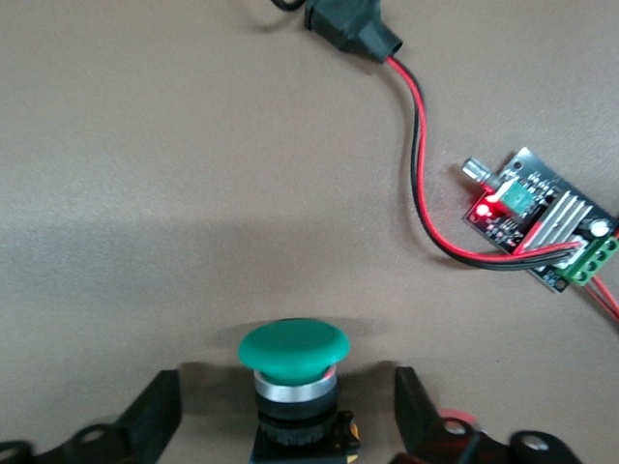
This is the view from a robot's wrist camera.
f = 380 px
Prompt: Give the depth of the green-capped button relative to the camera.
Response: The photo places the green-capped button at a depth of 4.9 in.

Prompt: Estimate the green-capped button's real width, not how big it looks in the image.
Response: The width of the green-capped button is 1.5 in.

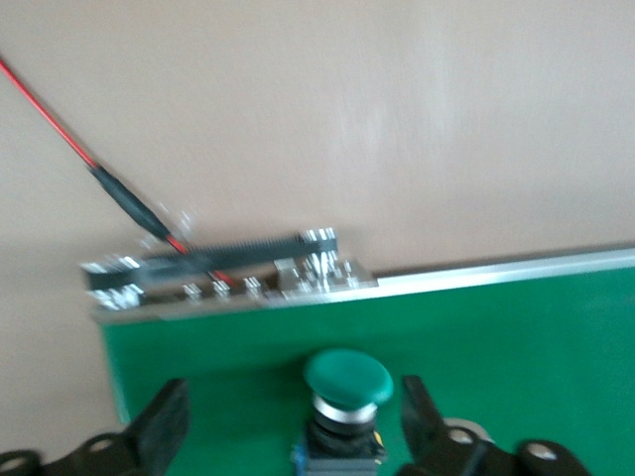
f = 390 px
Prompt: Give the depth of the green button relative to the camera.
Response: The photo places the green button at a depth of 7.1 in.

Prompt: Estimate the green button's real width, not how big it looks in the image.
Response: The width of the green button is 1.6 in.

